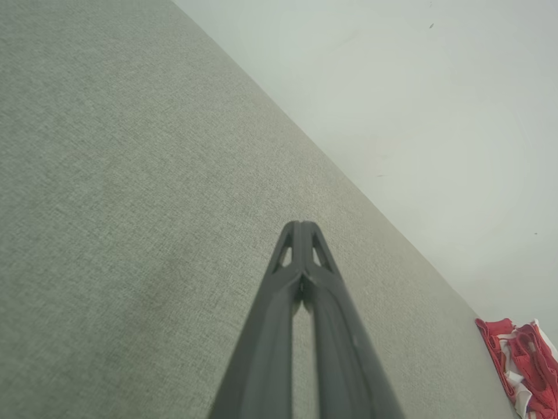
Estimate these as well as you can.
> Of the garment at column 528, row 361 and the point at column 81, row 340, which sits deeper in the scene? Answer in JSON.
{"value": "garment at column 528, row 361"}
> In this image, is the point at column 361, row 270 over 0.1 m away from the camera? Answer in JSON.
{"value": true}
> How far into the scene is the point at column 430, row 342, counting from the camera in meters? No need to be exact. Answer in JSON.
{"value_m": 0.32}
